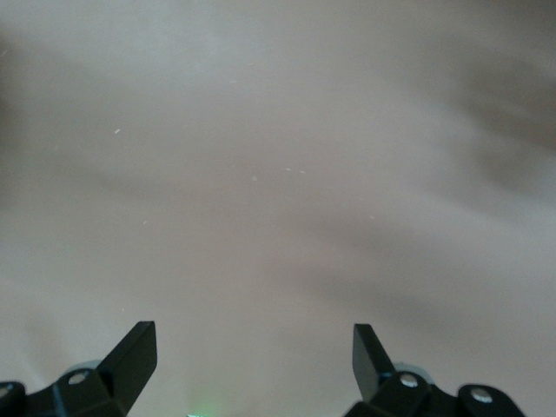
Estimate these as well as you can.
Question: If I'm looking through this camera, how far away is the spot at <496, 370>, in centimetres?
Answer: 58.9 cm

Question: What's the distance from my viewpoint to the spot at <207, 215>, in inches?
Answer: 21.1 in

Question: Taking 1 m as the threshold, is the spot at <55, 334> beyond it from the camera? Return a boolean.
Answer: false

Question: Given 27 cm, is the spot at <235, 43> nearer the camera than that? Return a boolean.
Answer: false

